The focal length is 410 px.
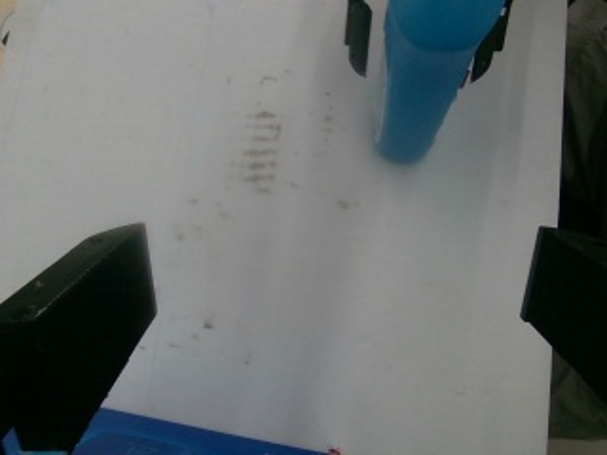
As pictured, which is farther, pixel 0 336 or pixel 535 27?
pixel 535 27

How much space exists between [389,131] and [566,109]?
30.0 cm

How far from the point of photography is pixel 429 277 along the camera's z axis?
12.50 inches

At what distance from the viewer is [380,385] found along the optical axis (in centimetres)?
30.7

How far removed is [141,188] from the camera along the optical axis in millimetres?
353

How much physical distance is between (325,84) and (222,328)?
22.1 cm

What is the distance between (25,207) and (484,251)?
0.391 meters

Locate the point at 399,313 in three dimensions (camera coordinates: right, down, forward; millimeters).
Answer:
(73, 66, 315)

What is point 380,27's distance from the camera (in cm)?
35.5

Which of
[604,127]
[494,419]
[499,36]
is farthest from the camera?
[604,127]

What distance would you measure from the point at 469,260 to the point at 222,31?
0.951 feet

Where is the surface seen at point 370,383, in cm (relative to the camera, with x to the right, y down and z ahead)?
(5.0, 11.7, 30.8)

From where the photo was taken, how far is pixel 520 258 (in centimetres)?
31.3

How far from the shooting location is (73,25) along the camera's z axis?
38.8cm

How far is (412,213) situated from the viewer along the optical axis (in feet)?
1.073

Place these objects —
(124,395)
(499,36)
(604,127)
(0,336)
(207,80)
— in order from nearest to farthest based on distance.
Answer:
(0,336), (499,36), (124,395), (207,80), (604,127)

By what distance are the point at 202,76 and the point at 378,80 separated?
0.508 ft

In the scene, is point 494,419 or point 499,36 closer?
point 499,36

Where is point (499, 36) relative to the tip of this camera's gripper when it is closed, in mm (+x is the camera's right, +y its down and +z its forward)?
(107, -119, 127)

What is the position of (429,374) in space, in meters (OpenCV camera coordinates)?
(0.093, 0.109, 0.306)

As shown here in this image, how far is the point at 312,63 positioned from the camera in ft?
1.169

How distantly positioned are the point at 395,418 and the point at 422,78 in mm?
235

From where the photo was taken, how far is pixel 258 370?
1.042ft

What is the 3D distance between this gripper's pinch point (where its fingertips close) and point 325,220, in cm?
22.0

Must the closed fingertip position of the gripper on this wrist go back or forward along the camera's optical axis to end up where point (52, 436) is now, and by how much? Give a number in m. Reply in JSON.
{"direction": "back", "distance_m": 0.047}

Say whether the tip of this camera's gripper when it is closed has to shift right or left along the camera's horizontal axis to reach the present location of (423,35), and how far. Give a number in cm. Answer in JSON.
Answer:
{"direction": "right", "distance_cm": 4.5}
